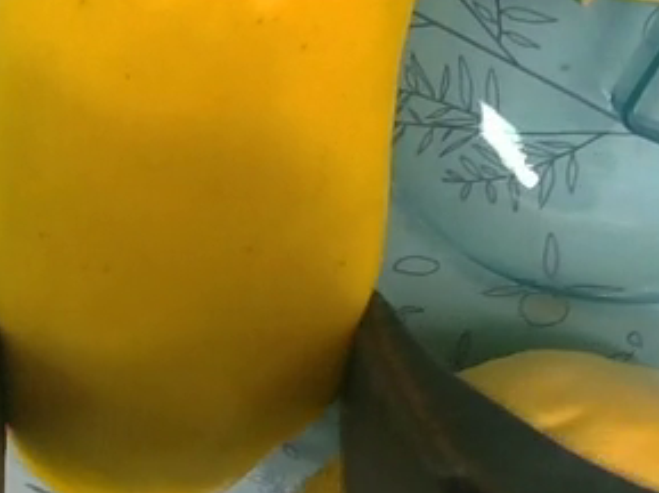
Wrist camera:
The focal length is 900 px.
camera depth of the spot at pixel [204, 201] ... 109 millimetres.
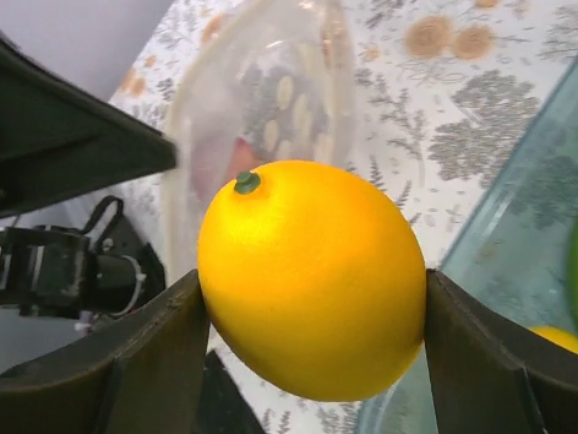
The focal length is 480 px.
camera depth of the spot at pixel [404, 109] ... 392 millimetres.
